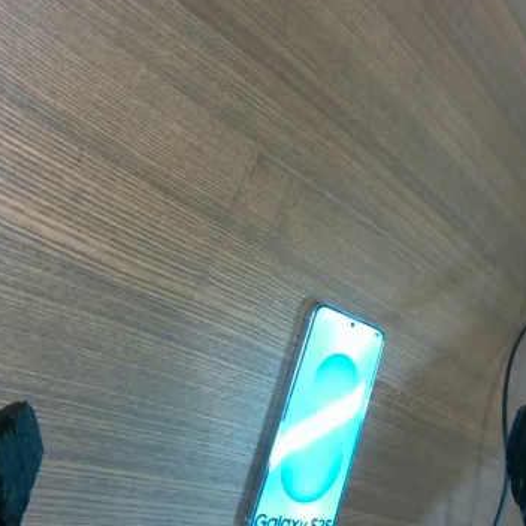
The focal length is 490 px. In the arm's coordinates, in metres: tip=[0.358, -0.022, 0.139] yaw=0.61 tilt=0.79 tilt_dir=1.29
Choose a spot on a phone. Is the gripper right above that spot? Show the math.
Phone: pixel (316, 441)
Going straight down, the gripper lands at: (66, 332)
Offset right in the picture: about 0.147 m
Offset up in the picture: about -0.081 m
Picture right, in the arm's axes = (cos(yaw), sin(yaw)) = (cos(0.61), sin(0.61)) = (0.820, 0.573)
Picture up, in the arm's axes = (-sin(yaw), cos(yaw)) = (-0.573, 0.820)
Move = offset right * picture right + offset up * picture up = 0.147 * (0.820, 0.573) + (-0.081) * (-0.573, 0.820) = (0.167, 0.018) m
Target = tip + move = (0.358, -0.022) + (0.167, 0.018) = (0.525, -0.004) m
Length of the move = sqrt(0.167^2 + 0.018^2) = 0.168 m
Lined up (within 0.02 m)? 0.168 >= 0.02, so no
